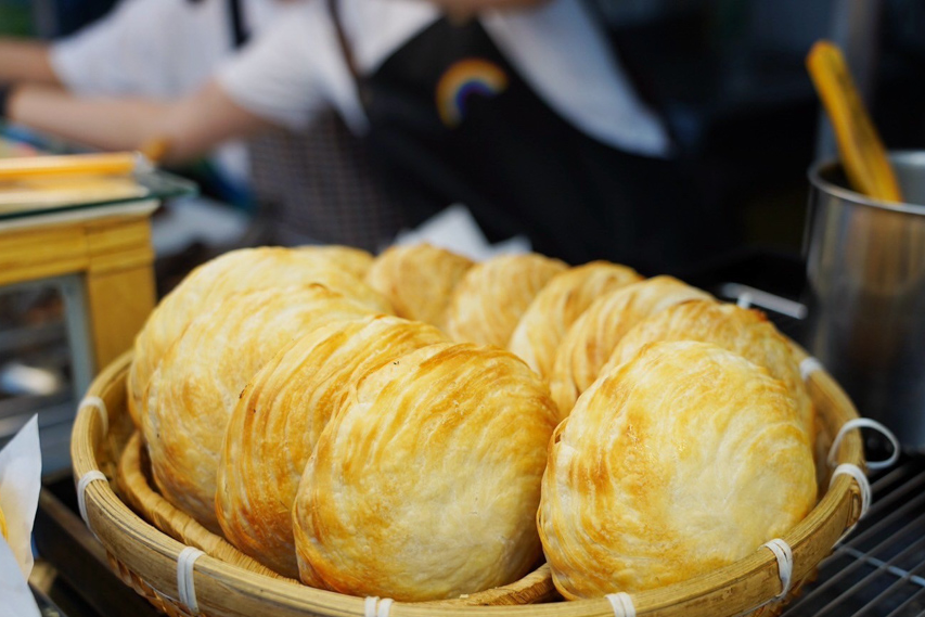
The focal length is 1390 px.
Question: Estimate how far from the lens the golden baked pastry located at 671,472 is. [cm]
Answer: 52.9 cm

Question: In this image, which is closer: the surface at 913,485 or the surface at 595,410?
Answer: The surface at 595,410

Question: In the actual world, the golden baked pastry located at 671,472 is how far from the surface at 595,410, in cm?
Answer: 4.1 cm

Question: Please tell me the depth of the white plastic tie on basket located at 871,426 as seen from the camera. [cm]
Answer: 62.8 cm

Question: I want to know how far the surface at 222,373 is from the camera. [cm]
Answer: 60.3 cm

